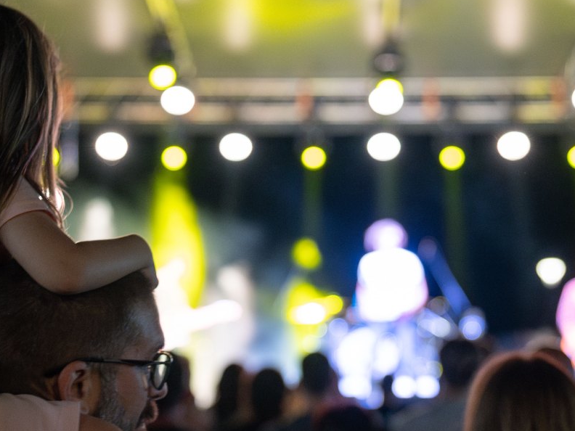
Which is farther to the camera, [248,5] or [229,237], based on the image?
[229,237]

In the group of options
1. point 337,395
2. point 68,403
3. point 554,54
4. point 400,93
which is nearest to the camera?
point 68,403

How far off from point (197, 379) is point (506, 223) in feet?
14.1

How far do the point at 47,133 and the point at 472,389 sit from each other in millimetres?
1244

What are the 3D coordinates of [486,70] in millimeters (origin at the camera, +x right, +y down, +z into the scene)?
(2022, -1482, 10125)

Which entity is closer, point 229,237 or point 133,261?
point 133,261

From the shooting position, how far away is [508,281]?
502 inches

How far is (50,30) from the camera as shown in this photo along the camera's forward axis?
8880 millimetres

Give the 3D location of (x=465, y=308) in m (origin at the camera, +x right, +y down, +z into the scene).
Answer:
(2.21, 1.16, 12.40)

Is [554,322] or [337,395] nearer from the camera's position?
[337,395]

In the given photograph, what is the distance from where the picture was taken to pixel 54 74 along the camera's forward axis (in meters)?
1.54

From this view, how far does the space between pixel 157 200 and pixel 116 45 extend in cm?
318

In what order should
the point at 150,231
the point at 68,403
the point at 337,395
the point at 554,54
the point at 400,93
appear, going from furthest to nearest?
the point at 150,231 > the point at 554,54 > the point at 400,93 > the point at 337,395 > the point at 68,403

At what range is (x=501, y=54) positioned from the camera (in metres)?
9.61

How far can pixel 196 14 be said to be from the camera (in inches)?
339

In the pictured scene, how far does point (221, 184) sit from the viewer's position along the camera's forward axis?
41.5 ft

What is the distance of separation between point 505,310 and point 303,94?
175 inches

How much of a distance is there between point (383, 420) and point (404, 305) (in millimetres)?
4803

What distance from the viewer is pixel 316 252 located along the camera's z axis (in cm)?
1267

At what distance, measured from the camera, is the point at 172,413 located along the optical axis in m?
3.65

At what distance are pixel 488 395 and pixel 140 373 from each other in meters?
1.09

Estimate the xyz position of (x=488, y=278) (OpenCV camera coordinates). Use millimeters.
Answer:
(2557, 809, 12726)

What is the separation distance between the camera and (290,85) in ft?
34.9
